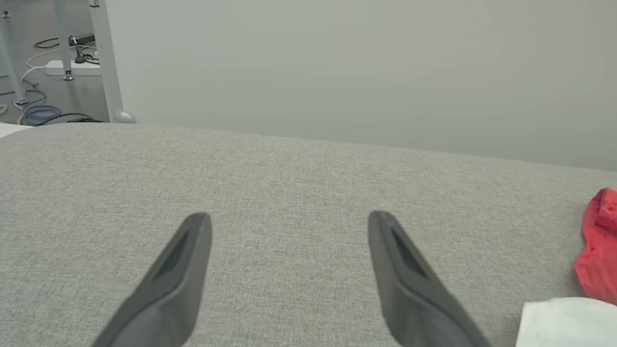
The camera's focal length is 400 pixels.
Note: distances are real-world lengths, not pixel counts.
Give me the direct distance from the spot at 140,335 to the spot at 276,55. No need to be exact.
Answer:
That's roughly 61 cm.
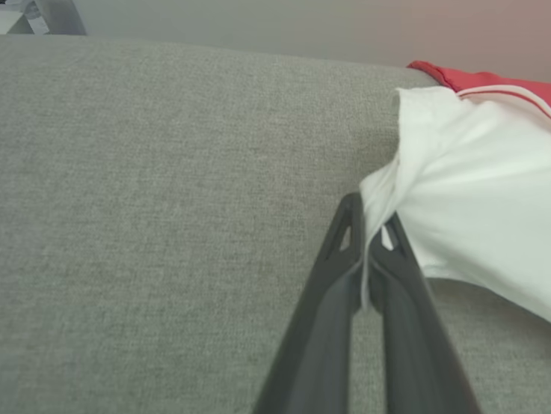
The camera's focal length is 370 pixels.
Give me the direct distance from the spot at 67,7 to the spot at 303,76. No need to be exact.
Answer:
That's roughly 41 cm.
